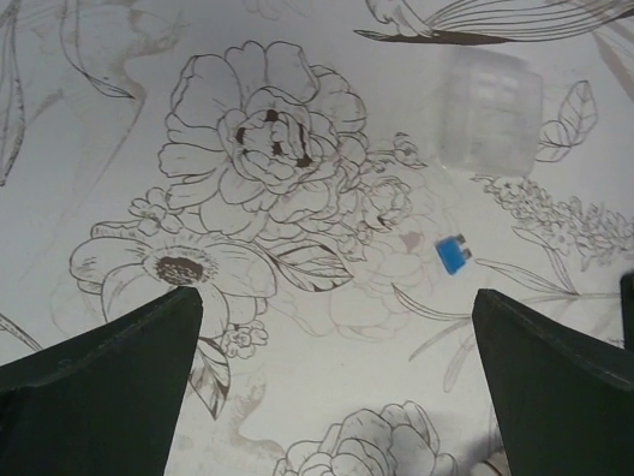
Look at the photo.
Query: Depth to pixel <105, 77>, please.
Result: 22.9 centimeters.
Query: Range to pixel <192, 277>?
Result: 24.7 centimeters.
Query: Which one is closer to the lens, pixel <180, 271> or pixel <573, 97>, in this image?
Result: Pixel <180, 271>.
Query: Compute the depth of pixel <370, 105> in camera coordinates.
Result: 26.0 centimeters.
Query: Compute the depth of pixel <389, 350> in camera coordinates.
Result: 27.6 centimeters.
